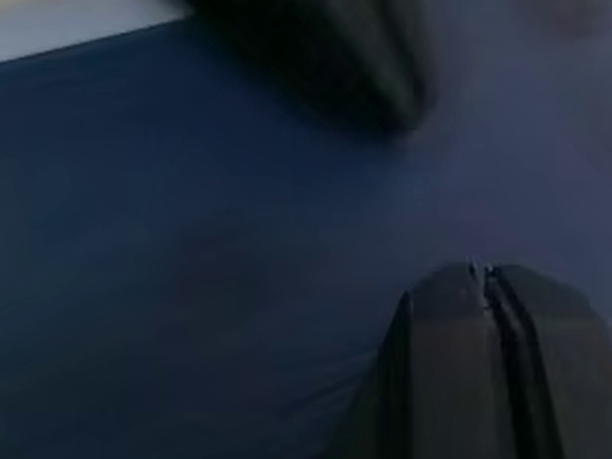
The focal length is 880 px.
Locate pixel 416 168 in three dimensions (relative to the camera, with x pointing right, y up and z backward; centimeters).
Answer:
(1.5, 0.8, -11.4)

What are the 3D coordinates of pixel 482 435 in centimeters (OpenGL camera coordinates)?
(1.4, -1.6, -6.6)

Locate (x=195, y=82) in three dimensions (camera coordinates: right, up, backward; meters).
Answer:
(-0.014, 0.019, -0.118)

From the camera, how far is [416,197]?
0.367ft

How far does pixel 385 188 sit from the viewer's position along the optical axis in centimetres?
11.2

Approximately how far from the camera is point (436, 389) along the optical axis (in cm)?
6.9

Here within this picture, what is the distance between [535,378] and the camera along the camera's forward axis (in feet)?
0.229

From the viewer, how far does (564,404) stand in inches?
2.61

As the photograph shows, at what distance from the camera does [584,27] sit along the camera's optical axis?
5.26 inches

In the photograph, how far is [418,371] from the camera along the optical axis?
0.071 m

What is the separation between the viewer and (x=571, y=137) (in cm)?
12.2

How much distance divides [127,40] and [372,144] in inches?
1.43

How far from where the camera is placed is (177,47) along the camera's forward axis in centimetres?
12.0
